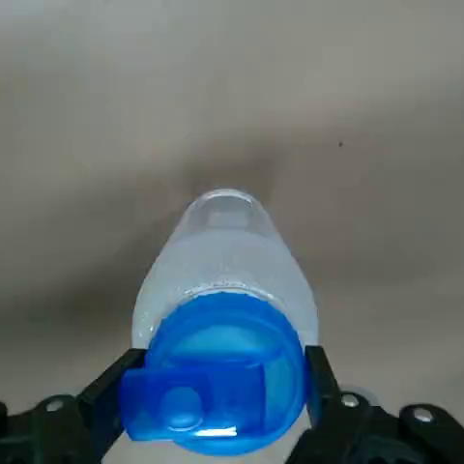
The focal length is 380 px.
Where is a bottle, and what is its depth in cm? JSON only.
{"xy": [226, 314], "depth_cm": 13.6}
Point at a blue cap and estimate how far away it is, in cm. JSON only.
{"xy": [217, 389], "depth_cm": 13.0}
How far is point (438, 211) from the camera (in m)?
0.394
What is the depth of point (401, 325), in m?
0.446
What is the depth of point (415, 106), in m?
0.355
